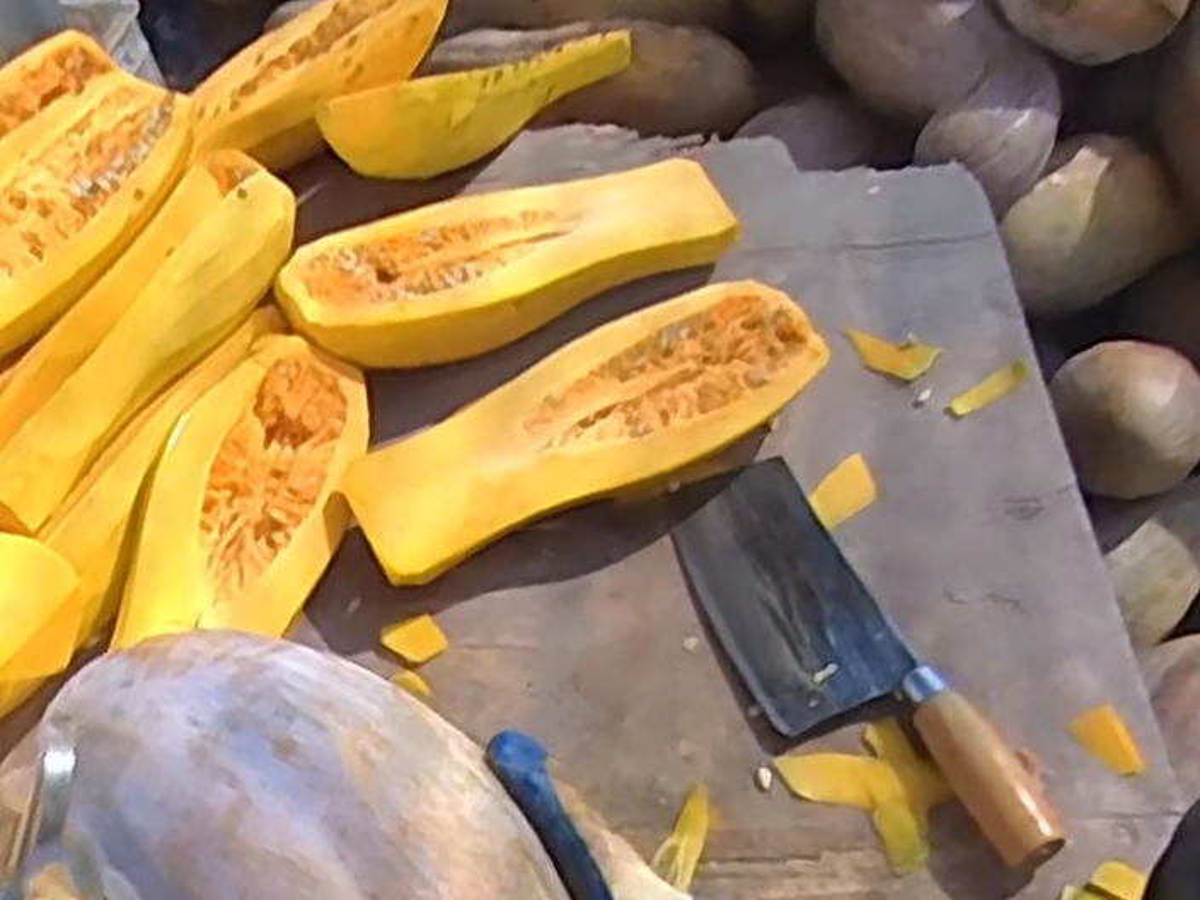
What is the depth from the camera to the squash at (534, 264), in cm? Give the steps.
Edges: (293, 327), (724, 199)
Physical size across the view ≈ 29.9 cm
Apparent size = sqrt((724 - 293)^2 + (327 - 199)^2) = 450 px
Focal length ≈ 1140 px
Distance from the camera = focal length * physical size / apparent size = 1140 * 29.9 / 450 = 75.7 cm
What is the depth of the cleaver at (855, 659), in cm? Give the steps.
Edges: (726, 485), (1029, 866)
Physical size across the view ≈ 25.1 cm
Apparent size = sqrt((1029 - 726)^2 + (866 - 485)^2) = 487 px
Distance from the camera = focal length * physical size / apparent size = 1140 * 25.1 / 487 = 58.8 cm
